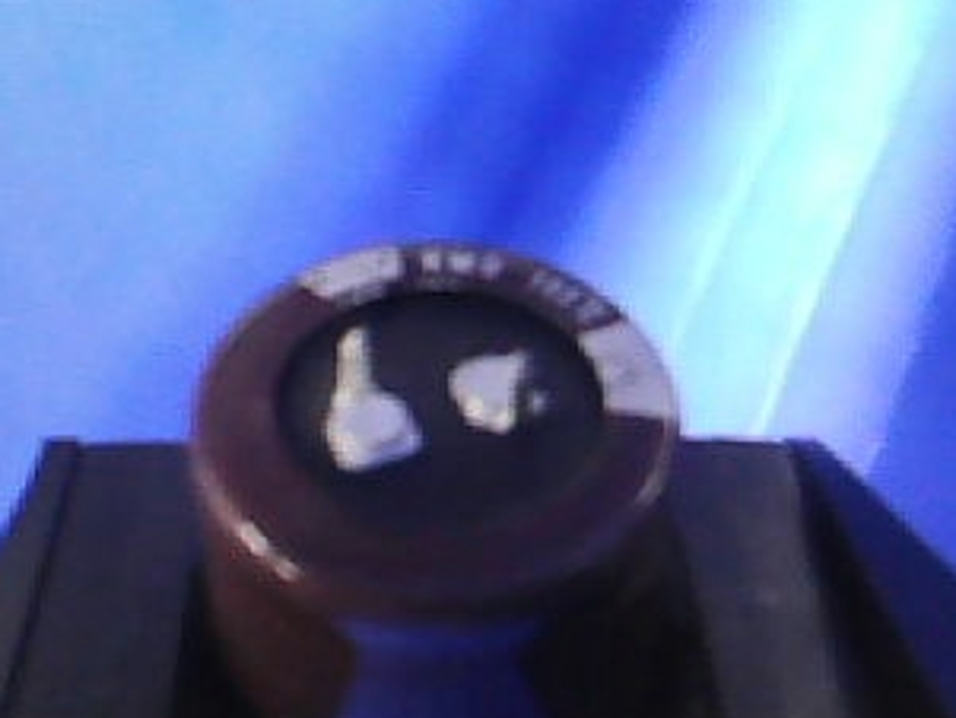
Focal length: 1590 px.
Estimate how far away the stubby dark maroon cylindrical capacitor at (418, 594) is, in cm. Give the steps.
Actual size ≈ 2.5 cm
Opposite edges: (211, 594), (646, 594)
Apparent size = 646 − 211 = 435 px
Depth = focal length × actual size ÷ apparent size = 1590 × 2.5 ÷ 435 = 9.1 cm
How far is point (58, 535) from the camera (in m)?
0.100
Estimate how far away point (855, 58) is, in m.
0.337
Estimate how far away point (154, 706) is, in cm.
8.6
